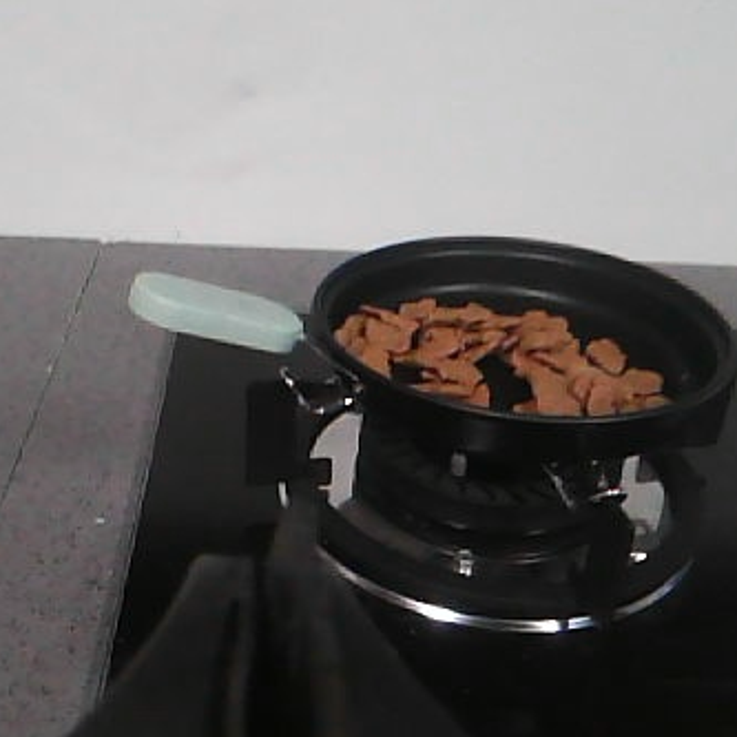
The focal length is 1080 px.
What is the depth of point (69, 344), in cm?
59.1
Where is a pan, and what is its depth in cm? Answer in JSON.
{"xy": [665, 326], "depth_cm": 46.6}
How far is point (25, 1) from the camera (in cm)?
63.6
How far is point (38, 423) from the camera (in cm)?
52.4
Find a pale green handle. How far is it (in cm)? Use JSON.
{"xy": [178, 304], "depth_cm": 37.1}
